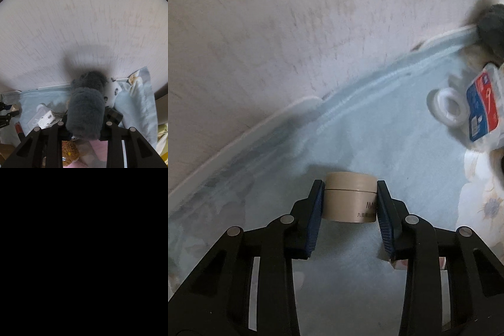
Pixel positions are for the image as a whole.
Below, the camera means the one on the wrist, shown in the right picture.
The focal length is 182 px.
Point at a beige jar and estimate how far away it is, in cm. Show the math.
Pixel: (350, 201)
Endpoints: (348, 222), (352, 172)
Size in pixels = √((352 - 348)² + (222 - 172)²) = 50 px
Real size ≈ 2.9 cm
Depth = focal length · real size / size in pixels = 182 · 2.9 / 50 = 10.6 cm
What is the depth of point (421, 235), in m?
0.068
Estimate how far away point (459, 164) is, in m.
0.183
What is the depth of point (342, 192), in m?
0.103
